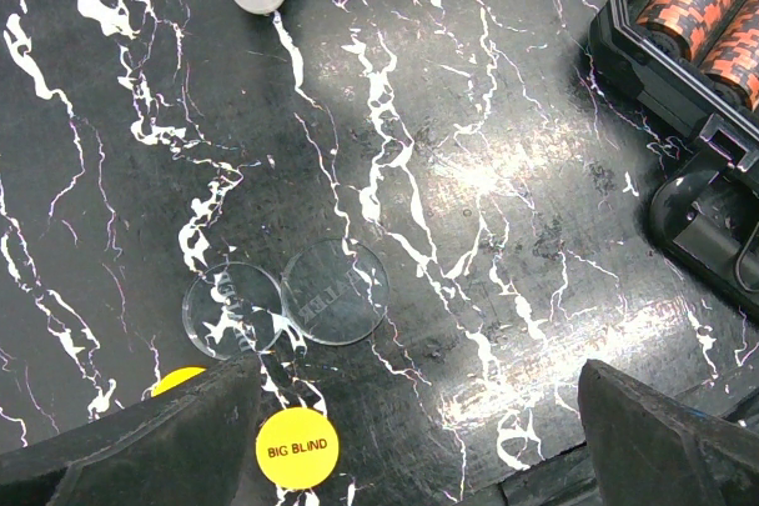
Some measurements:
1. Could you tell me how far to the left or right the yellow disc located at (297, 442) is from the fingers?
left by 7.3 cm
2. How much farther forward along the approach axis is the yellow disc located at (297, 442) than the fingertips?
5.8 cm
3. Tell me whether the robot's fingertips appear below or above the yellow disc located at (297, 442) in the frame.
above
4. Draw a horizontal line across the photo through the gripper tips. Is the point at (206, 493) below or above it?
below
